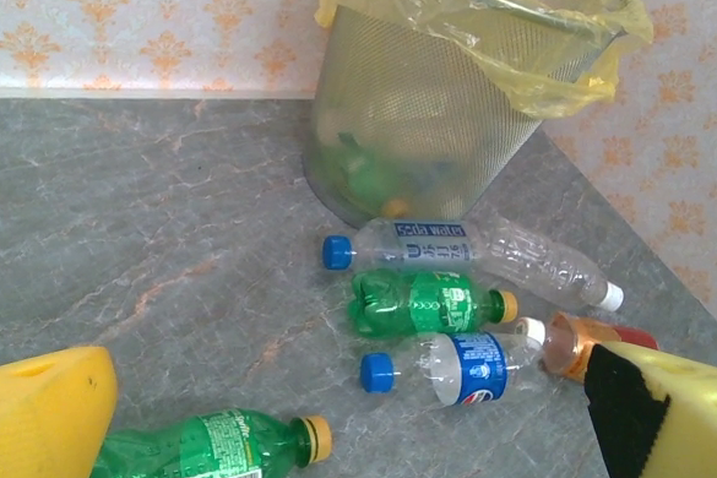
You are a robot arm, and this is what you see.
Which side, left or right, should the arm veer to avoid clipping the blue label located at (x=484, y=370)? Left.
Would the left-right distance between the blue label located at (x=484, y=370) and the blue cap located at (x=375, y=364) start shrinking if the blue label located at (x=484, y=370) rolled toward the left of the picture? Yes.
